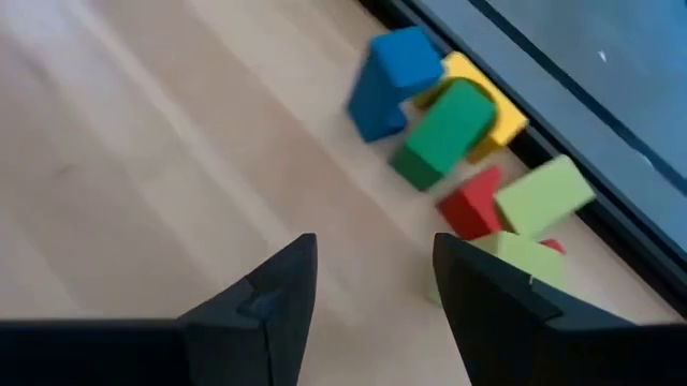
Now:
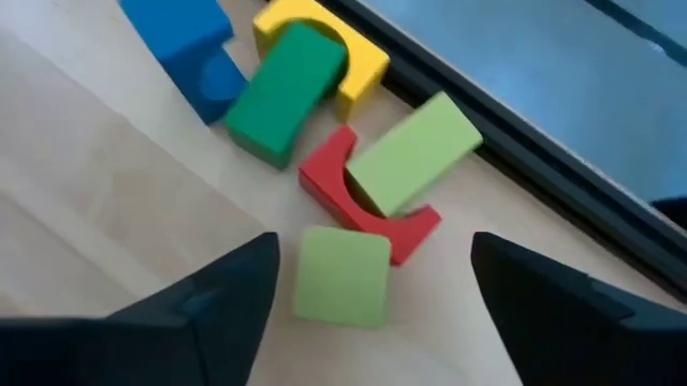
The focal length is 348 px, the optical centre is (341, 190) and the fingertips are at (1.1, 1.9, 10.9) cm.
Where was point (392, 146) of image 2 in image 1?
[528, 187]
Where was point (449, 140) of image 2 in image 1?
[569, 192]
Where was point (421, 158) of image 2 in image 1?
[550, 201]
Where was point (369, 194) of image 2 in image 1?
[511, 220]
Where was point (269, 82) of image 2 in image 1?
[439, 120]
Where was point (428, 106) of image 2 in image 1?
[555, 162]
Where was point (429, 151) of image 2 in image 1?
[556, 197]
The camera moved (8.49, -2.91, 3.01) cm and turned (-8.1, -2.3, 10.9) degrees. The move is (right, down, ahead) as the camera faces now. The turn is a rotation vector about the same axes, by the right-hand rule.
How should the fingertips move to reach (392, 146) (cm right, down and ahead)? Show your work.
In image 1: (528, 187)
Lens distortion: small
Corrected for the turn = (528, 187) rotated by (8.1, 2.3, -10.9) degrees = (541, 99)
Shift in x = 541 − 392 = 149 px
Pixels from centre = 541 − 341 = 200 px
Depth = (focal length × move right − pixels from centre × move ahead) / shift = (348 × 8.49 − 200 × 3.01) / 149 = (2954.52 − 602) / 149 = 2352.52 / 149 = 15.8 cm
Right of the camera = (x − centre x) × depth / focal length = (392 − 341) × 15.8 / 348 = 2.3 cm
Down from the camera = (y − centre y) × depth / focal length = (146 − 190) × 15.8 / 348 = -2.0 cm
Offset = (right, down, depth) − fingertips = (2.3, -2.0, 15.8) − (1.1, 1.9, 10.9) = (1.2, -3.9, 4.9) cm
Between the fingers? no
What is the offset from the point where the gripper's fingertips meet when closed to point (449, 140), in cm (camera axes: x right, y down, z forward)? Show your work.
In image 1: (569, 192)
Lens distortion: small
Corrected for the turn = (569, 192) rotated by (8.1, 2.3, -10.9) degrees = (585, 95)
Shift in x = 585 − 449 = 136 px
Pixels from centre = 585 − 341 = 244 px
Depth = (focal length × move right − pixels from centre × move ahead) / shift = (348 × 8.49 − 244 × 3.01) / 136 = (2954.52 − 734.44) / 136 = 2220.08 / 136 = 16.3 cm
Right of the camera = (x − centre x) × depth / focal length = (449 − 341) × 16.3 / 348 = 5.1 cm
Down from the camera = (y − centre y) × depth / focal length = (140 − 190) × 16.3 / 348 = -2.3 cm
Offset = (right, down, depth) − fingertips = (5.1, -2.3, 16.3) − (1.1, 1.9, 10.9) = (4.0, -4.2, 5.4) cm
Between the fingers? no
